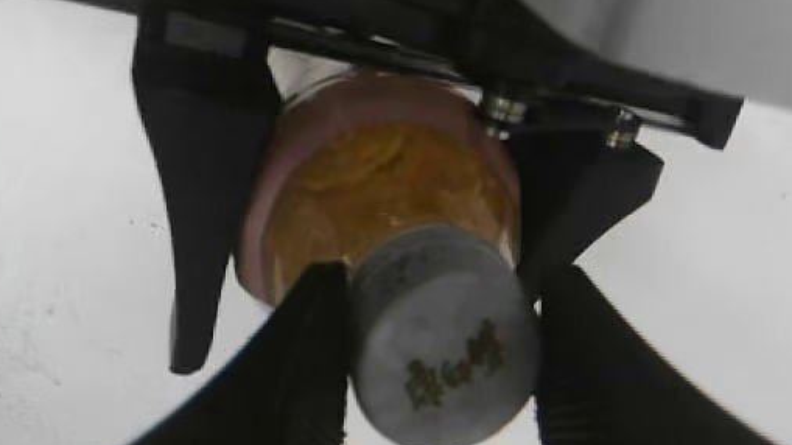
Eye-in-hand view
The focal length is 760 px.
The grey cap within 2 inches of the fingers' ends?
yep
